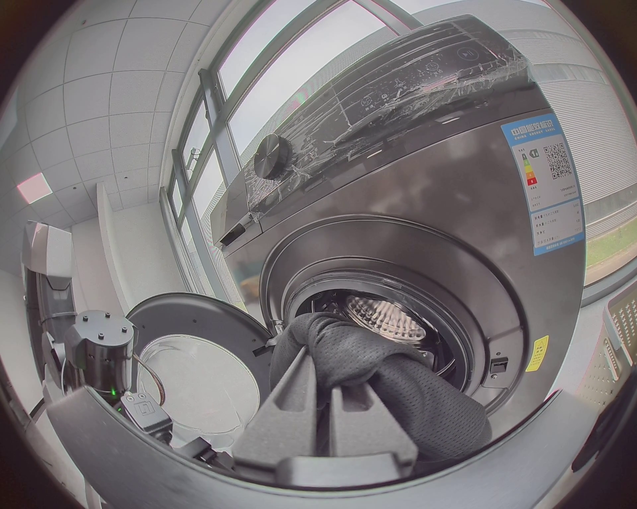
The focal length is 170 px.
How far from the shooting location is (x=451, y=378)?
0.20m

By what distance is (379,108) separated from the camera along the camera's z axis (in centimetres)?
11.5

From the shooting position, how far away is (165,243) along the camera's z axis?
273.6 centimetres

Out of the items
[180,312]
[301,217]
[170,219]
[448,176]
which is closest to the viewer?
[448,176]

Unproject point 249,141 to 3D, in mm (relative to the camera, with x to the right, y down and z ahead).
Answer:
(-544, -885, 1146)

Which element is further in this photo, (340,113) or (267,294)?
(267,294)

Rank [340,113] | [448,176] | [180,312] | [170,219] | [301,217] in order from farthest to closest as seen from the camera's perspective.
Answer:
[170,219] → [180,312] → [301,217] → [340,113] → [448,176]

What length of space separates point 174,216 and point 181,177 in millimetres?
1230

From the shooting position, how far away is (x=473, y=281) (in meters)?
0.13

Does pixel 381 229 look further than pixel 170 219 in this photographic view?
No

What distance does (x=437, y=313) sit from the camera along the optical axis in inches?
6.11

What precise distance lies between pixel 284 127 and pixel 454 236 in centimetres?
22.7

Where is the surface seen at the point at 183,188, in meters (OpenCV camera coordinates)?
(-2.124, -1.028, 2.172)

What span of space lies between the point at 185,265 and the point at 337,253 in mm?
3779

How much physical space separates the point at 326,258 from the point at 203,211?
2.44 metres

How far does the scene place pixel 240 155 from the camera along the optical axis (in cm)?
126.1

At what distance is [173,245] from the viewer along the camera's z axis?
281.3 cm

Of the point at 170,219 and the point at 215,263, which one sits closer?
the point at 215,263

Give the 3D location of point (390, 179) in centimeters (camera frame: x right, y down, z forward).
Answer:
(6.3, -6.7, 13.9)

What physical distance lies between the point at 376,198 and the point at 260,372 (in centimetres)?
39.6

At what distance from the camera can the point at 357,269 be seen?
20.2 cm

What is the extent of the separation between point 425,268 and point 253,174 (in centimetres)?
26.2

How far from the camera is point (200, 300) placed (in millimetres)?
302
